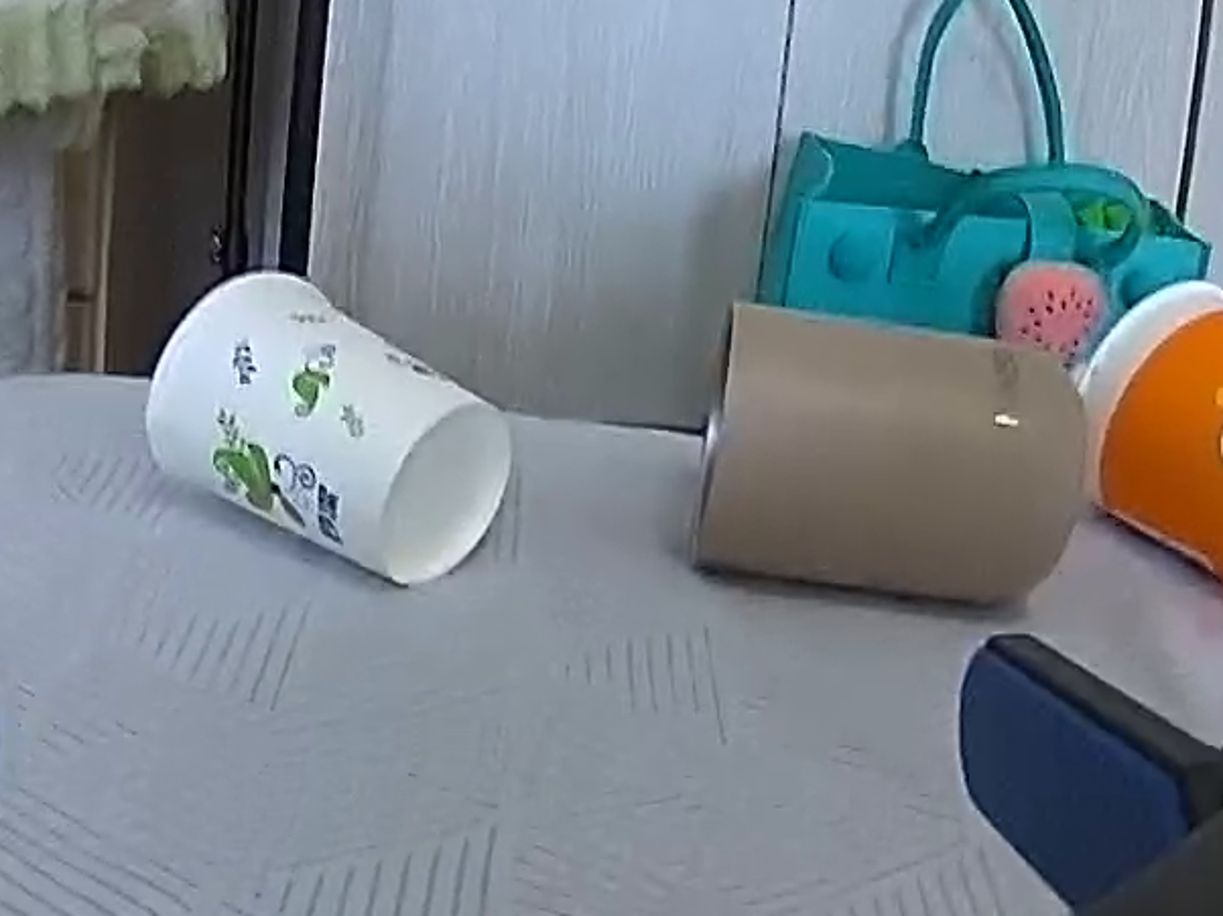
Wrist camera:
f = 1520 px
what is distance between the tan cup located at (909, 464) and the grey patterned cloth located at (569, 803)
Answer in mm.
149 millimetres.
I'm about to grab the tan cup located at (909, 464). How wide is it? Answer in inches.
2.8 inches.
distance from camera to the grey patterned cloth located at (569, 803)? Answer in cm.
29.4 centimetres.
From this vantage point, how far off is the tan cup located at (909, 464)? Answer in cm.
39.1 centimetres.
